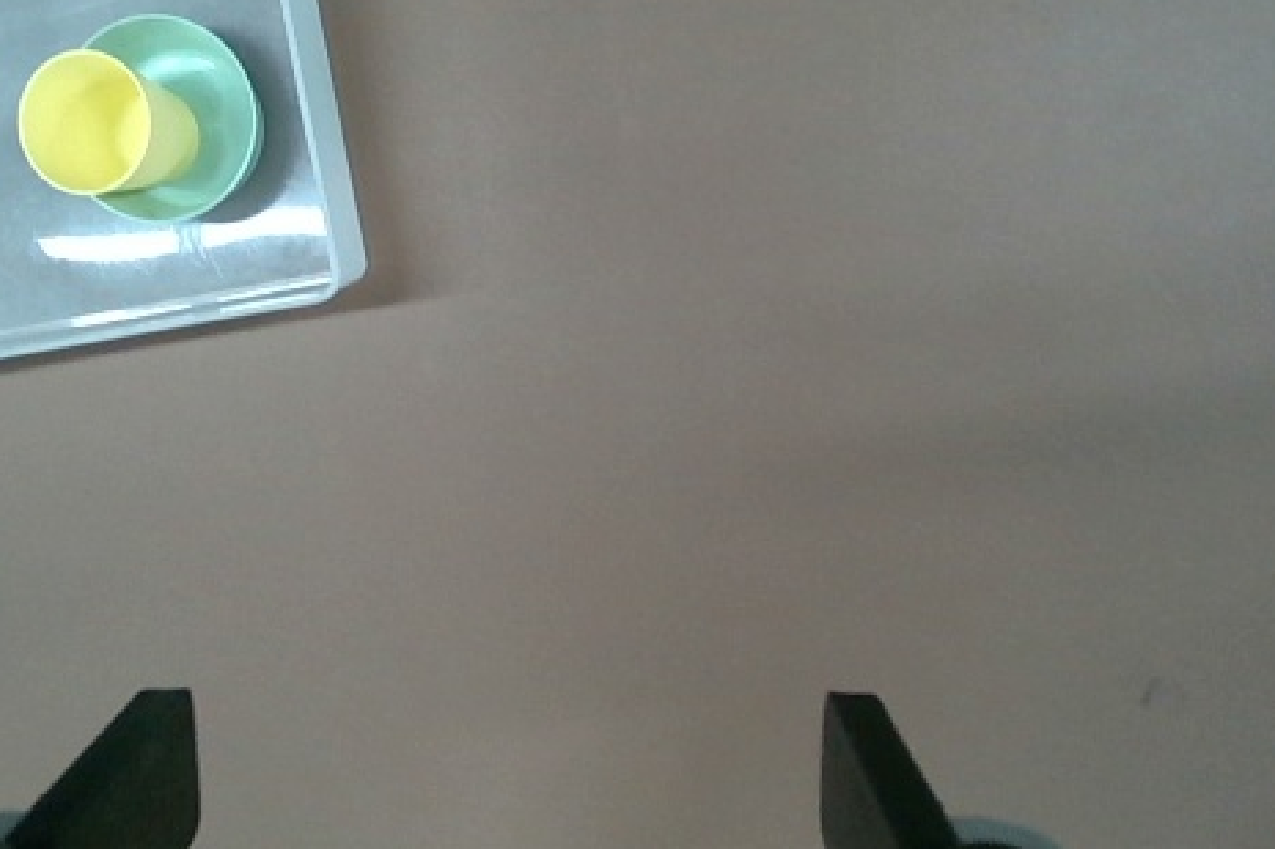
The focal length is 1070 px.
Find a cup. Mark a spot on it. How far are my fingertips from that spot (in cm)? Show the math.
Where the fingertips would meet: pixel (510, 757), depth ≈ 16.4 cm
Cup: pixel (103, 130), depth ≈ 61.9 cm
Ahead = object depth − fingertip depth = 61.9 − 16.4 = 45.5 cm
Right of the fingertips ≈ -26.7 cm
Down from the fingertips ≈ -19.4 cm
Straight-line distance = √(ahead² + right² + down²) = √(45.5² + (-26.7)² + (-19.4)²) = 56.2 cm
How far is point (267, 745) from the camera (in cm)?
69.4
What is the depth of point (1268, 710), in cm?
65.7
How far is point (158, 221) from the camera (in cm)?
63.4
